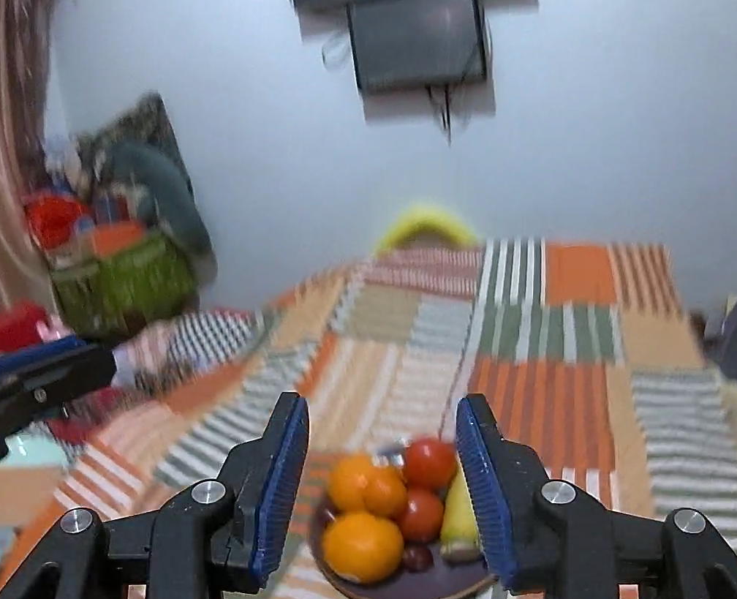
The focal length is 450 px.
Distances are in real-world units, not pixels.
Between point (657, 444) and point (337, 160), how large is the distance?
1.31 meters

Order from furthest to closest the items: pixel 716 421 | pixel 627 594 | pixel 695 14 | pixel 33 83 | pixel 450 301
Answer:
1. pixel 33 83
2. pixel 695 14
3. pixel 450 301
4. pixel 716 421
5. pixel 627 594

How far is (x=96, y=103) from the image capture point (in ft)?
5.36

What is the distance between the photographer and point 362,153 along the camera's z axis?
1434 millimetres

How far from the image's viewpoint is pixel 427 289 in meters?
0.70

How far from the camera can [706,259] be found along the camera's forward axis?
3.981 feet

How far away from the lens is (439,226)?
1447 millimetres

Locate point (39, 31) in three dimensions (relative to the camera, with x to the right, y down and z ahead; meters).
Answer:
(-1.539, -1.238, 1.401)

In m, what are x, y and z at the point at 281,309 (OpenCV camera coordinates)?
(-0.156, 0.017, 0.797)

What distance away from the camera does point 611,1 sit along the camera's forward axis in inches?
38.68

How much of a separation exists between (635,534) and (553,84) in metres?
1.39

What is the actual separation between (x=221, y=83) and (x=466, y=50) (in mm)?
884

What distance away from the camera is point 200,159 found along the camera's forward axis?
160.9 cm

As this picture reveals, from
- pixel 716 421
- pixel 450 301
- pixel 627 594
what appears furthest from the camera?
pixel 450 301

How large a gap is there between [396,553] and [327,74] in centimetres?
139.9

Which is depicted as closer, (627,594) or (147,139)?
(627,594)

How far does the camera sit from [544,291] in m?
0.66

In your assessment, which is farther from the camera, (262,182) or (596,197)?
(262,182)

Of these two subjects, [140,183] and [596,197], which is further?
[140,183]

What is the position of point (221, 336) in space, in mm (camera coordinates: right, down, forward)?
(-348, 88, 1027)

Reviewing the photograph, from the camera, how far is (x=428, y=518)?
1.128 feet

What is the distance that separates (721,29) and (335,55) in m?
1.27

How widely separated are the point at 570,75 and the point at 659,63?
30.2 cm
